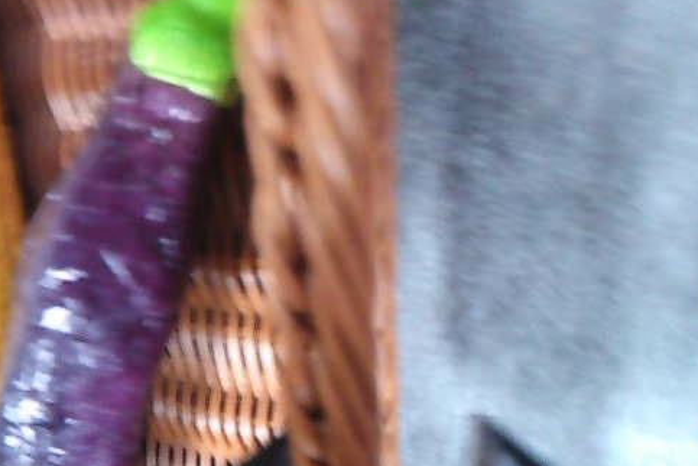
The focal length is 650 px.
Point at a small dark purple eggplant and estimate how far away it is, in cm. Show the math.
Pixel: (93, 308)
Edges: (29, 232), (184, 271)
Apparent size = sqrt((184 - 29)^2 + (271 - 232)^2) = 160 px
True size ≈ 3.0 cm
Distance from the camera = focal length * true size / apparent size = 650 * 3.0 / 160 = 12.2 cm
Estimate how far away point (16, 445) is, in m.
0.140
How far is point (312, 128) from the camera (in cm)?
8.9
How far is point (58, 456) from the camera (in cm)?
14.1
